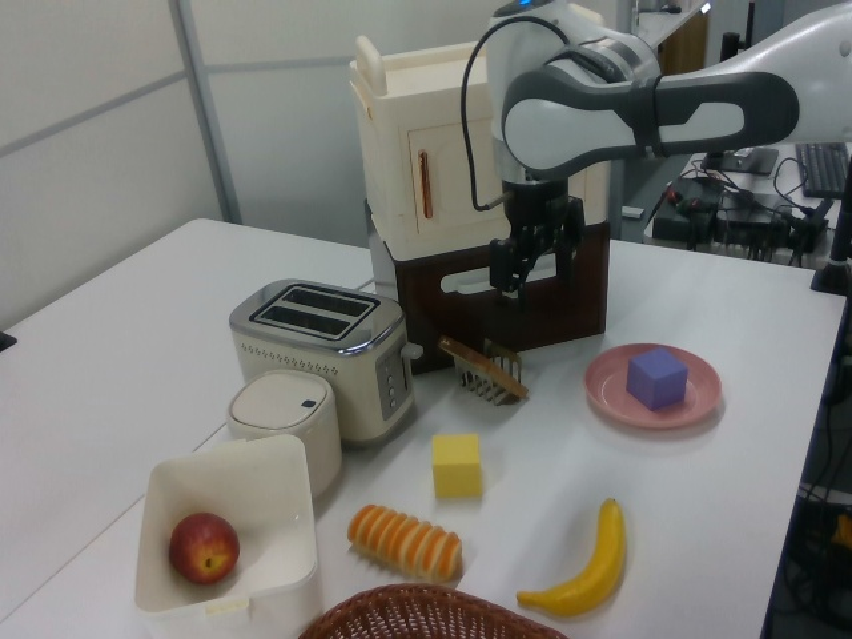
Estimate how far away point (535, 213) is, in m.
0.90
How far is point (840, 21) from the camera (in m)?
0.60
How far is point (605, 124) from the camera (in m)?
0.69
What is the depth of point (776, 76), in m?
0.61
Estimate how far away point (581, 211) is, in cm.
97.9
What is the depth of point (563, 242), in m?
0.97
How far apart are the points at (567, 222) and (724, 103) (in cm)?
37.8
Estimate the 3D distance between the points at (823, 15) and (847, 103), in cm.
7.4
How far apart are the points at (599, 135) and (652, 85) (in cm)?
6.0
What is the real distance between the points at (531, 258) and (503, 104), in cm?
23.1
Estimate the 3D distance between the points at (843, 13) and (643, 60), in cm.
19.1
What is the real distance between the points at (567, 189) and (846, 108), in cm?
34.0
